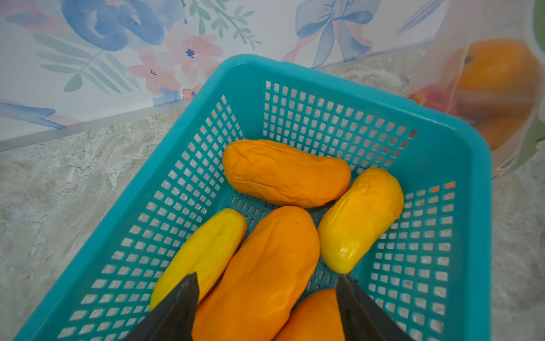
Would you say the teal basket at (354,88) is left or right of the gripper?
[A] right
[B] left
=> A
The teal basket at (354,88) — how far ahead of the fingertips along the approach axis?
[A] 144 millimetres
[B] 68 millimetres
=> A
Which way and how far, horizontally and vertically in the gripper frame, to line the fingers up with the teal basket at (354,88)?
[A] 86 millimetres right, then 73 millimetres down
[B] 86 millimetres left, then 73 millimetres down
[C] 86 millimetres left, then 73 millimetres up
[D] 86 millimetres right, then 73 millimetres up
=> D
